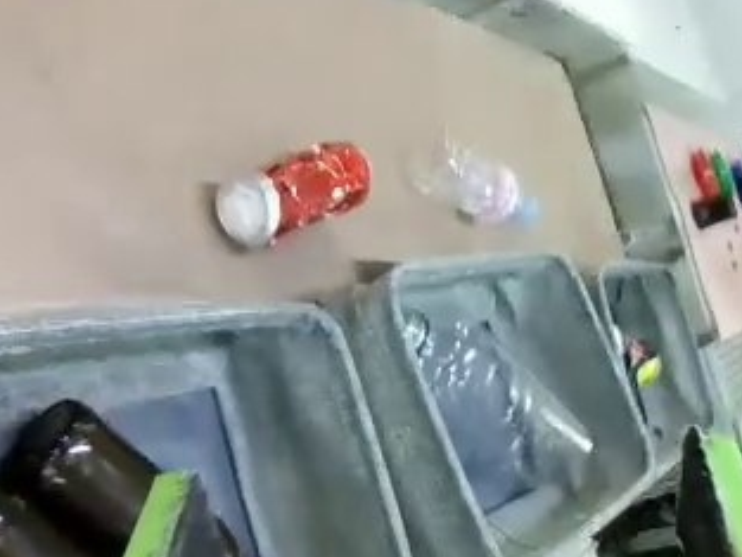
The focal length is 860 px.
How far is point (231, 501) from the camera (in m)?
0.482
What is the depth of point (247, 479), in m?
0.494
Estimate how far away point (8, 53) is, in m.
0.447
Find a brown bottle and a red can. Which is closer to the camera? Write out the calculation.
Brown bottle: at (69, 461), depth ≈ 34.8 cm
Red can: at (311, 186), depth ≈ 57.8 cm
Compare the depths: 34.8 < 57.8
Closer to the camera: brown bottle
